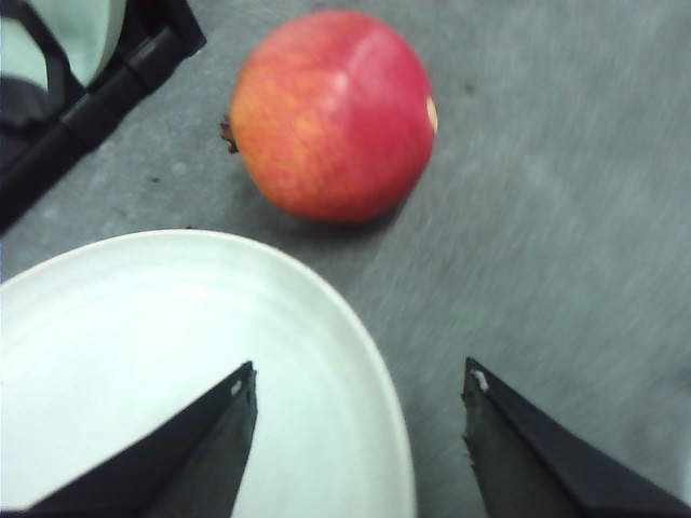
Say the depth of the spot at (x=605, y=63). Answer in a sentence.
In camera coordinates, the spot at (x=605, y=63) has a depth of 9.7 inches.
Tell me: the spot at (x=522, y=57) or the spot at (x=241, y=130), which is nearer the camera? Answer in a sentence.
Between the spot at (x=241, y=130) and the spot at (x=522, y=57), the nearer to the camera turns out to be the spot at (x=241, y=130).
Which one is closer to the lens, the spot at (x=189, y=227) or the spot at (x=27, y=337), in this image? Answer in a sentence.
Between the spot at (x=189, y=227) and the spot at (x=27, y=337), the one that comes first in depth is the spot at (x=27, y=337).
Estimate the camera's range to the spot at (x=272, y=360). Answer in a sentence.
Along the camera's viewing axis, the spot at (x=272, y=360) is 7.4 inches out.
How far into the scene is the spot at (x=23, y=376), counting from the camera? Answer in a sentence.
The camera sees the spot at (x=23, y=376) at a depth of 8.0 inches.
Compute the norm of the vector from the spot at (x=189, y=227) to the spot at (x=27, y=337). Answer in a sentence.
The spot at (x=189, y=227) and the spot at (x=27, y=337) are 3.2 inches apart.
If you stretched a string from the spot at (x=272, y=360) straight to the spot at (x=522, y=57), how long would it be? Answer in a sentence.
The 3D distance between the spot at (x=272, y=360) and the spot at (x=522, y=57) comes to 7.9 inches.
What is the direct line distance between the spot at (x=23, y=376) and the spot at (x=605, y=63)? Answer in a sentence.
The segment joining the spot at (x=23, y=376) and the spot at (x=605, y=63) has a length of 11.9 inches.
